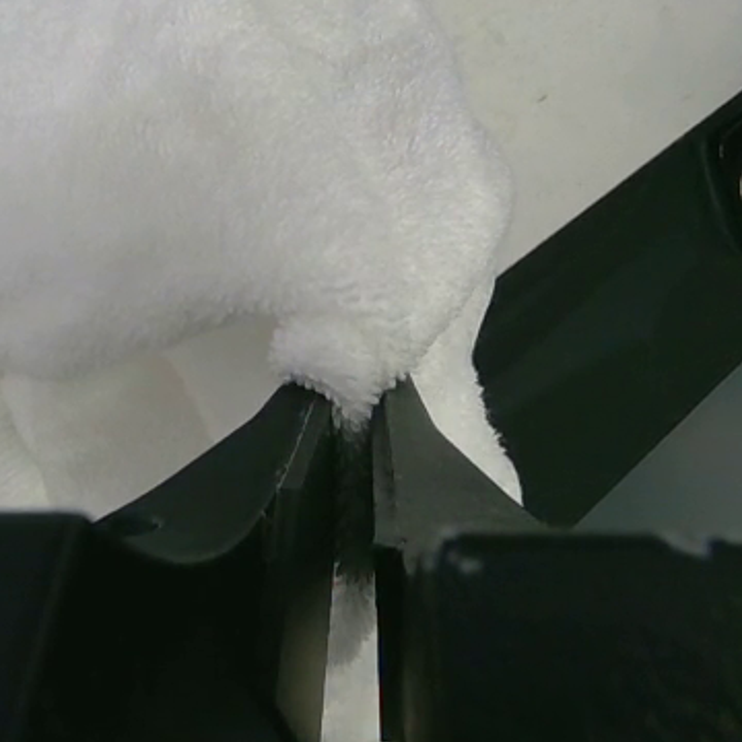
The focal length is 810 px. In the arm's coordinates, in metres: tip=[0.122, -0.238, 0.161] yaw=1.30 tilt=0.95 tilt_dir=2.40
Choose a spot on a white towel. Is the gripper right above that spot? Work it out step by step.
White towel: pixel (95, 46)
Spot straight below the gripper: (141, 300)
Gap right in the image ≈ -0.026 m
Gap up in the image ≈ 0.072 m
Image right, in the arm's axes = (cos(yaw), sin(yaw)) = (cos(1.30), sin(1.30)) = (0.267, 0.964)
Image up, in the arm's axes = (-sin(yaw), cos(yaw)) = (-0.964, 0.267)
Move = gap right × image right + gap up × image up = -0.026 × (0.267, 0.964) + 0.072 × (-0.964, 0.267) = (-0.076, -0.006) m
Goal = tip + move = (0.122, -0.238) + (-0.076, -0.006) = (0.046, -0.244) m
Length of the move = √((-0.076)² + (-0.006)²) = 0.076 m
Lined up (within 0.02 m)? 0.076 ≥ 0.02, so no
